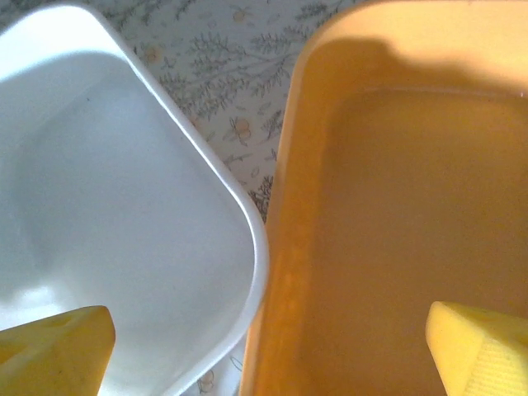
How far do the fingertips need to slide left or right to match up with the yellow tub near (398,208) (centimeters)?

right by 8.0 centimeters

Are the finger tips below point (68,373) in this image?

no

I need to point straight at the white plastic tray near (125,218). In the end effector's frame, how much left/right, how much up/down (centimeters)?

left by 10.1 centimeters / down by 3.9 centimeters

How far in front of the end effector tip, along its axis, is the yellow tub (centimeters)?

10.5 centimeters

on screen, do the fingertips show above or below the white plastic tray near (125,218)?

below

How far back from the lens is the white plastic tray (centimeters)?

23.0 centimeters

